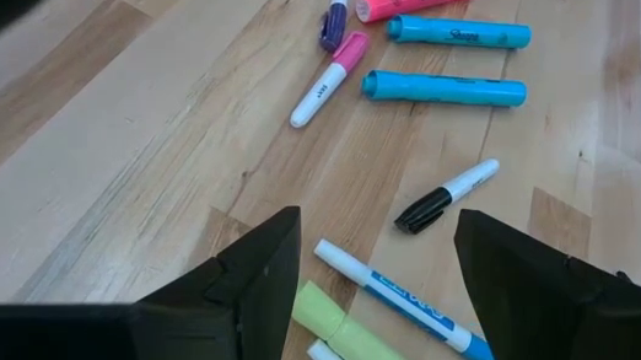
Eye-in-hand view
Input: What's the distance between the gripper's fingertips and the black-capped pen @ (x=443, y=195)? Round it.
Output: 5 inches
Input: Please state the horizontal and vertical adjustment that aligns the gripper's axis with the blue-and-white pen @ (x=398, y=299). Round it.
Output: 1 inch to the right, then 3 inches down
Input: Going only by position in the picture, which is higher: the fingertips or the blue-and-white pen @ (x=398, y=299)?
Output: the fingertips
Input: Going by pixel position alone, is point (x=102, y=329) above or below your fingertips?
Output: below
